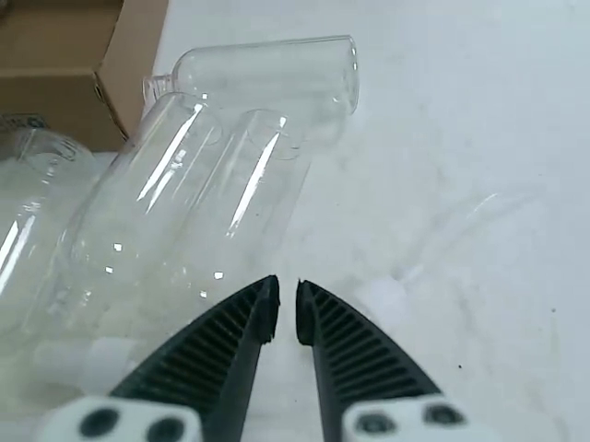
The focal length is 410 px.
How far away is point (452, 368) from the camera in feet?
0.554

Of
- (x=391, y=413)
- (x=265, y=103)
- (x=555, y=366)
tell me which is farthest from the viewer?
(x=265, y=103)

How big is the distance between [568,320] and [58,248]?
22.9 cm

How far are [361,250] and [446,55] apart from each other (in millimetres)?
153

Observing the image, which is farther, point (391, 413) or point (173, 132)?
point (173, 132)

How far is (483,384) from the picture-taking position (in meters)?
0.166

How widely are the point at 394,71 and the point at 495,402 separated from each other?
0.621 ft

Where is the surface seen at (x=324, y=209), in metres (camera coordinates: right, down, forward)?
(0.011, -0.006, 0.205)

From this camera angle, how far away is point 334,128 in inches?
9.12

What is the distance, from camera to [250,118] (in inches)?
9.21

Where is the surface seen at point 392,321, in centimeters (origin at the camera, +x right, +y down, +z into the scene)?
(3.8, 4.3, 17.6)

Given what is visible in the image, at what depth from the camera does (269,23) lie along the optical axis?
28.1 cm

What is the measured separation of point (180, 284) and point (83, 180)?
80mm

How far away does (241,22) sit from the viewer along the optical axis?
281 millimetres

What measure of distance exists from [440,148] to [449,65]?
69 millimetres

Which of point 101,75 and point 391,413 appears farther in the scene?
point 101,75

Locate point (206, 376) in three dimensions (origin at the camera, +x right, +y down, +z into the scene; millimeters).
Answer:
(-20, 33, 88)

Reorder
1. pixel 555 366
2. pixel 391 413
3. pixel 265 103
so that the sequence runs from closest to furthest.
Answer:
pixel 391 413, pixel 555 366, pixel 265 103

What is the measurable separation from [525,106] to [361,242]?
13.5cm

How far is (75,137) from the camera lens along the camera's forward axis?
218 mm

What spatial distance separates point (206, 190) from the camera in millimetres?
209

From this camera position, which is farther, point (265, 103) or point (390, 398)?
point (265, 103)

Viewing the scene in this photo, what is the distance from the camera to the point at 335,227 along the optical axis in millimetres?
199
